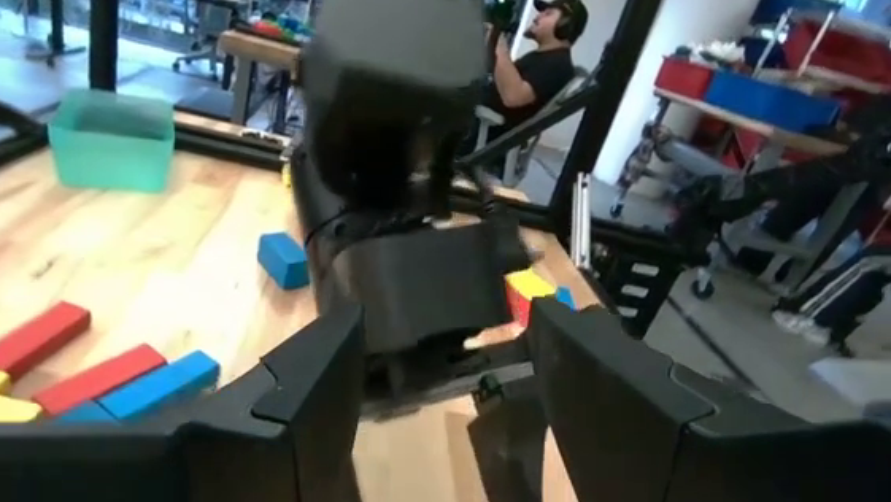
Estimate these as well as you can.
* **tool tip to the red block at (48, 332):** 352 millimeters
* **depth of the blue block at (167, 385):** 336 millimeters
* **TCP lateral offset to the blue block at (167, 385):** left 162 millimeters
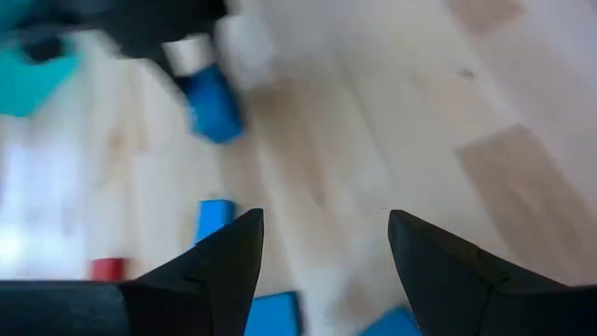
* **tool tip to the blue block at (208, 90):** 161 millimeters
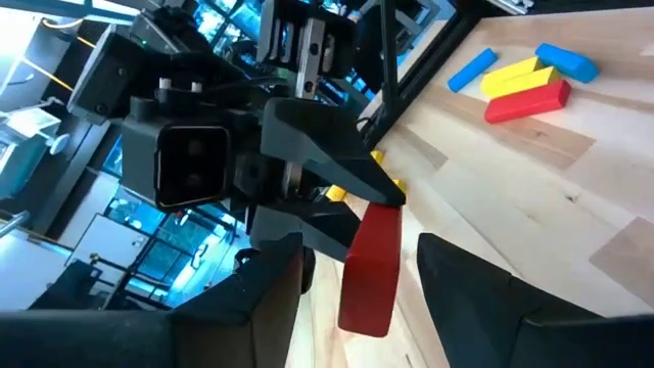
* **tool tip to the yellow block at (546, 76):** 371 millimeters
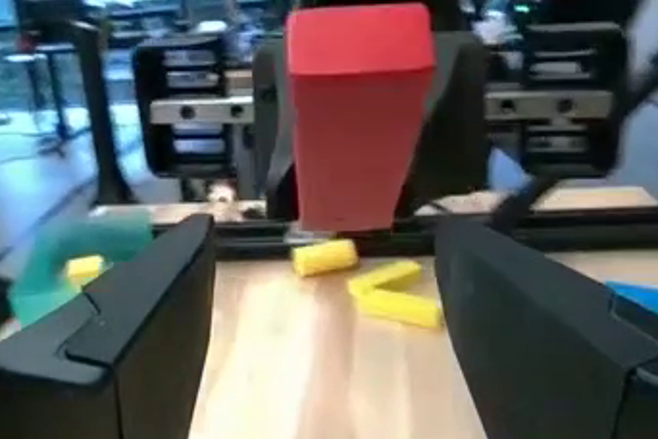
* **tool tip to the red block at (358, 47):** 35 millimeters
